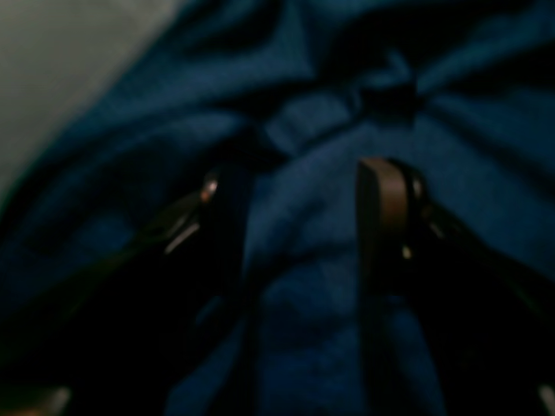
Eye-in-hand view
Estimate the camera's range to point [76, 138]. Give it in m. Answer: 0.168 m.
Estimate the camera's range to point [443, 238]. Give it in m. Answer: 0.067 m.
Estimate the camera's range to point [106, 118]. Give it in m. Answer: 0.170 m.
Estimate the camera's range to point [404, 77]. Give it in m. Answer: 0.153 m.
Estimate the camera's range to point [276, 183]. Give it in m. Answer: 0.147 m.
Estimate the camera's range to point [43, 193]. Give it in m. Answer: 0.162 m.
